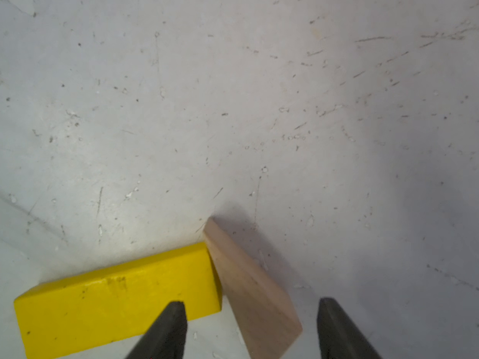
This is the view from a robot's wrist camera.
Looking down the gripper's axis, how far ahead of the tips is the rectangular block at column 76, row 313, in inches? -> I'd say 0.6in.
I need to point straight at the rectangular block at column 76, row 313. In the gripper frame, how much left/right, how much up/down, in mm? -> It's 82mm left and 22mm down.
